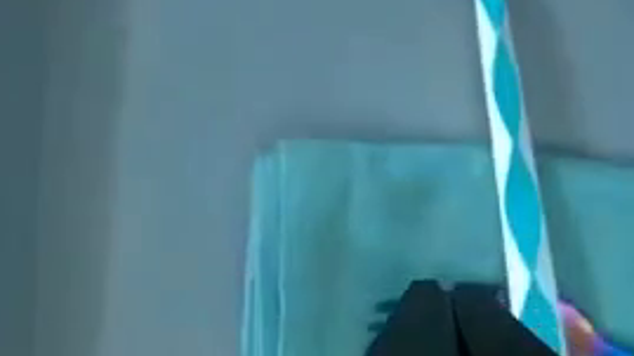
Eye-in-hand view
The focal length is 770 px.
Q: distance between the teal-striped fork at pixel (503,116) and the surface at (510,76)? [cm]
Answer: About 1.0 cm
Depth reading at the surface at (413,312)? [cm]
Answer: About 9.4 cm
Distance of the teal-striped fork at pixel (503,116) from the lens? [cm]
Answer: About 18.3 cm
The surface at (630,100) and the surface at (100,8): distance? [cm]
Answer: About 13.1 cm
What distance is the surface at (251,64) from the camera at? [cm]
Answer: About 18.8 cm
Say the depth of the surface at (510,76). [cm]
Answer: About 18.0 cm
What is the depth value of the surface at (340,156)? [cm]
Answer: About 19.1 cm
